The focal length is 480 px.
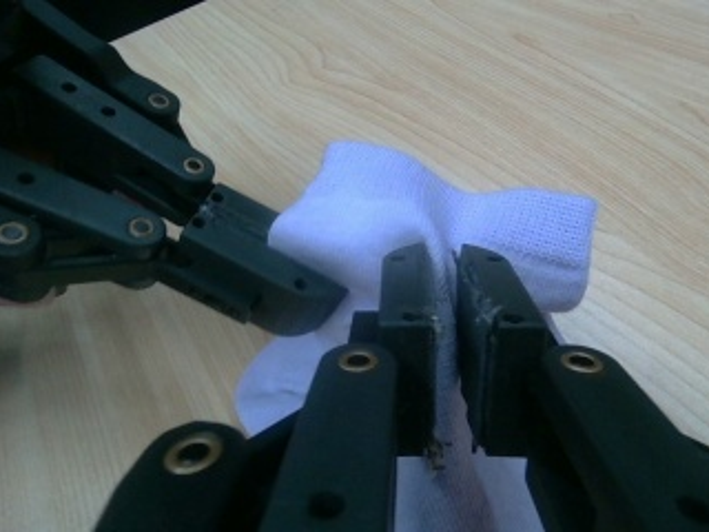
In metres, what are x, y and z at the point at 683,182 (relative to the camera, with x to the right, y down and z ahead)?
(0.146, -0.037, 0.202)

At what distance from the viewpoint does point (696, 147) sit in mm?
212

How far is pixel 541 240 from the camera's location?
0.099 meters

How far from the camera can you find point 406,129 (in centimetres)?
26.7

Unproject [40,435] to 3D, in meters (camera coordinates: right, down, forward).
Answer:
(-0.121, 0.066, 0.196)

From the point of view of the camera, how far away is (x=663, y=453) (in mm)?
50

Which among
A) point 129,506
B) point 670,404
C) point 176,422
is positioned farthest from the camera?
point 176,422

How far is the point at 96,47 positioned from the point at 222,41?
0.286 m

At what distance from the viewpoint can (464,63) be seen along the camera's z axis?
0.977 feet

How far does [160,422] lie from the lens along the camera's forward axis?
187mm

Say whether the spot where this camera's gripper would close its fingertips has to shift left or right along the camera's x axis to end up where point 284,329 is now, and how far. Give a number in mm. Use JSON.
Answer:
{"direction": "left", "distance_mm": 33}

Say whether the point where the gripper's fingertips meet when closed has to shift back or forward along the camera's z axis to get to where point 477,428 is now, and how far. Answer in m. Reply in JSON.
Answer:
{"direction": "back", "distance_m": 0.032}

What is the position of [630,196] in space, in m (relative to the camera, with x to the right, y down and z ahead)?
(0.123, -0.031, 0.204)

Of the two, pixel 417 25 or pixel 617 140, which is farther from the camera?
pixel 417 25

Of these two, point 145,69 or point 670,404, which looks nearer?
point 670,404

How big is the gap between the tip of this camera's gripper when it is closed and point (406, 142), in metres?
0.167

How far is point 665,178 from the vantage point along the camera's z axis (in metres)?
0.205

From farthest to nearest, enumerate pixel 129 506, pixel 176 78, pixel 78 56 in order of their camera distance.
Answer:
1. pixel 176 78
2. pixel 78 56
3. pixel 129 506

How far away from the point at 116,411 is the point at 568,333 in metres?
0.176

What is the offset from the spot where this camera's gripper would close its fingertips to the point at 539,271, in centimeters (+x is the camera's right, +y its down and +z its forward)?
(2.2, -0.7, -1.1)

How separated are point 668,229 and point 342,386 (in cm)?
18.3

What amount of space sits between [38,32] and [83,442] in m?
0.143

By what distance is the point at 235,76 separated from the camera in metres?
0.346

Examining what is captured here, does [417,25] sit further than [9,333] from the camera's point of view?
Yes

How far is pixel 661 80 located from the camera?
0.812ft

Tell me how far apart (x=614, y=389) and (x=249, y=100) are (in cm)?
30.6

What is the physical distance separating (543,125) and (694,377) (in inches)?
5.78
